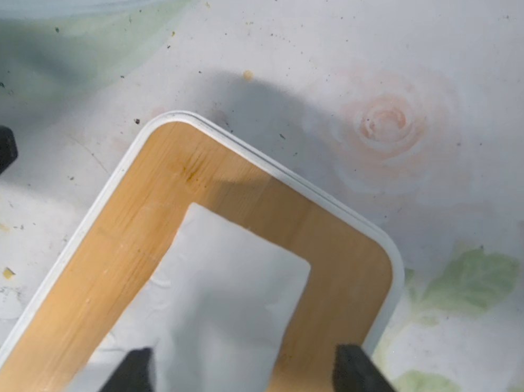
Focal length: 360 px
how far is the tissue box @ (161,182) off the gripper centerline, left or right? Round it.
About 3 cm left, I think.
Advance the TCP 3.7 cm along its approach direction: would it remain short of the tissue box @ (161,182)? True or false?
True.
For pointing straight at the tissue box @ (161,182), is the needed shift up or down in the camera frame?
Up in the wrist-cam view.
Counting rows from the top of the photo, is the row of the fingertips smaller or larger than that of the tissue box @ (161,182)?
The row number is larger for the fingertips.
